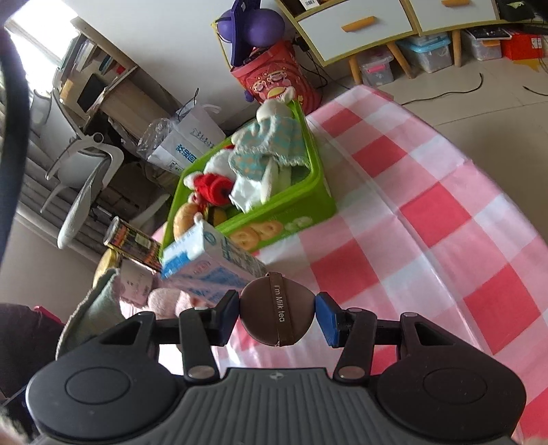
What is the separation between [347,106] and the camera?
0.372 metres

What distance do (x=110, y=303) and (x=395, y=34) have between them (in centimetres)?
101.9

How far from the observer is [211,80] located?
1.092 meters

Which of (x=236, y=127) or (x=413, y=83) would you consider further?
(x=236, y=127)

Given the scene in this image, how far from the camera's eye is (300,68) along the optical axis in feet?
2.916

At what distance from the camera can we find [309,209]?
270 mm

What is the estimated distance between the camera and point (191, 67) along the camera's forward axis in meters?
1.024

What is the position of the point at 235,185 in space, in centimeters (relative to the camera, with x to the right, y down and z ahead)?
(-4.9, -6.5, 30.7)

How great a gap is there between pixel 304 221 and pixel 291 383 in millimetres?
239

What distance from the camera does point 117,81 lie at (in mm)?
888

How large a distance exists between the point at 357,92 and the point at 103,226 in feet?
5.601

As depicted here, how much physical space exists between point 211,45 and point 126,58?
0.500 metres

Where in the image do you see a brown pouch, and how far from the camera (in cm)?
(276, 315), 12.7 cm

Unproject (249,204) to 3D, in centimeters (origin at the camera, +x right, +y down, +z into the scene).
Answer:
(-3.1, -3.9, 29.5)

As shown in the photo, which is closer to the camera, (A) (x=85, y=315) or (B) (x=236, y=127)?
(A) (x=85, y=315)

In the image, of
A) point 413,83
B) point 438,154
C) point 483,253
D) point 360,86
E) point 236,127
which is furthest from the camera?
point 236,127

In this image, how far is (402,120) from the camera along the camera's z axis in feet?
0.945

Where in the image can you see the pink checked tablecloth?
(445,212)

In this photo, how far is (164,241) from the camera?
0.356m
